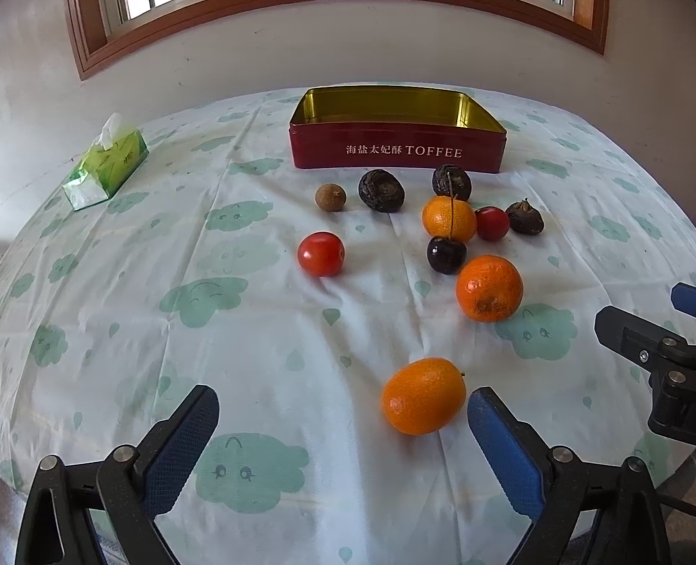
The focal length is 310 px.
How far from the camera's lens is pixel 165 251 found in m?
0.240

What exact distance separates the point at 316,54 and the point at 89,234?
0.639 m

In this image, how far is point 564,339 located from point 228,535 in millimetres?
234

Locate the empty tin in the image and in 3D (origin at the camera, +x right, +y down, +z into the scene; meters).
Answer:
(399, 132), at (0.051, -0.150, 0.277)

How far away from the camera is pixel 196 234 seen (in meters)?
0.252

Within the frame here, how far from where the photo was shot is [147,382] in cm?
16.0

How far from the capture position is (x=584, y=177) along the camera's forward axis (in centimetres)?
31.9

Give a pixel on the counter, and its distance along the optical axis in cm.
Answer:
(241, 362), 17.0 cm

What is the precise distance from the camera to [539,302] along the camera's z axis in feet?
0.623

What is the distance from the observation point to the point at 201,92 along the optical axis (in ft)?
2.082

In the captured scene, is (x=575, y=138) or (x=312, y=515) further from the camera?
(x=575, y=138)

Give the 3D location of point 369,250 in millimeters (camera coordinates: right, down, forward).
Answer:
(16, -23, 224)

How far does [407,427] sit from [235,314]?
0.425 ft

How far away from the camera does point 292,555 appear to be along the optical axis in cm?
10.0

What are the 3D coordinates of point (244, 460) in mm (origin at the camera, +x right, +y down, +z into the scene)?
(-53, 91, 133)

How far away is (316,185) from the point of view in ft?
0.953

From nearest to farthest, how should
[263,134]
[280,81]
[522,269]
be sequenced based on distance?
[522,269], [263,134], [280,81]

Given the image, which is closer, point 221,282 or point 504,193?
point 221,282

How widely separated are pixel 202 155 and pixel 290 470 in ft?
1.311
